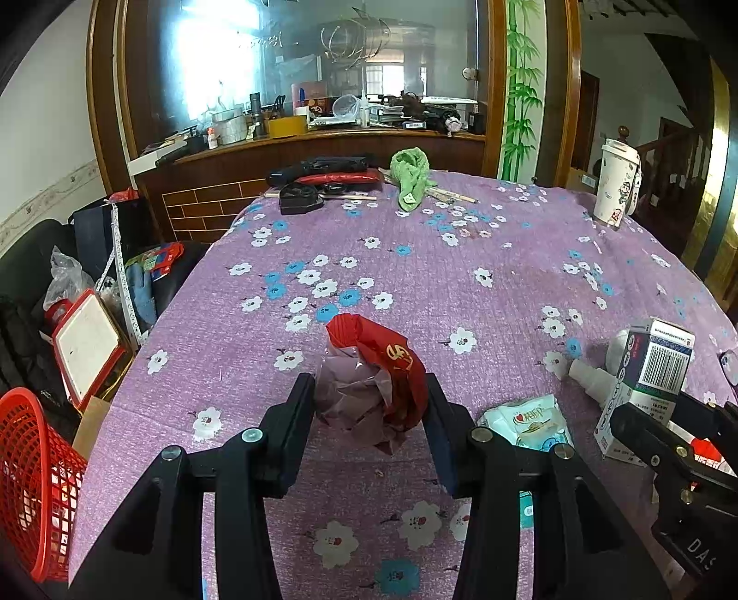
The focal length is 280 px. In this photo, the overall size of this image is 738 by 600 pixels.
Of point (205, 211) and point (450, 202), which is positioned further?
point (205, 211)

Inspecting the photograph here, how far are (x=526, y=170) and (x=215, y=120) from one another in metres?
1.031

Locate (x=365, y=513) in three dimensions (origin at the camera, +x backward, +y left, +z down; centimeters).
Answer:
(-12.1, 0.1, 10.8)

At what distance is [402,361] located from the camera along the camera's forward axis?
100 mm

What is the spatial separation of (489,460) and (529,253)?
32.0 cm

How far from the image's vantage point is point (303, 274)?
11.06 inches

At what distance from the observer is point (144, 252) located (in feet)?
2.638

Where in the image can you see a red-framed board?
(86, 341)

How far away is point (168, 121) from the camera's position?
745 millimetres

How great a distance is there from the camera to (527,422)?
13.6 cm

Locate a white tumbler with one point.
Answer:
[615, 184]

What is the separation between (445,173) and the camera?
1.844 ft

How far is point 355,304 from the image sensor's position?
0.245 metres

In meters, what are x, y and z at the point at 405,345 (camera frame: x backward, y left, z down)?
(-0.107, -0.014, 0.014)

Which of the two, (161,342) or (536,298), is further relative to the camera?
(536,298)

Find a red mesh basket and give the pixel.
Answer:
[32,483]

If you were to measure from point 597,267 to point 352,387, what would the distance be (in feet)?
1.265

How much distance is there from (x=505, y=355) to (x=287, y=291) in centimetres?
19.9

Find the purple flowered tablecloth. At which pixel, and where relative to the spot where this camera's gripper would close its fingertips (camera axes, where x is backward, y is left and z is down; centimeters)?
[414,277], offset (-14.3, -4.7, -6.4)

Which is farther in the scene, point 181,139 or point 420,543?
point 181,139

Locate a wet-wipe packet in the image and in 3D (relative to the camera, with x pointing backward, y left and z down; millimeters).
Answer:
(530,423), at (-135, -94, 67)

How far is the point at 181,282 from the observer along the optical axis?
72.4cm

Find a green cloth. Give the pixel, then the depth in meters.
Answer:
(410, 178), 0.431 meters
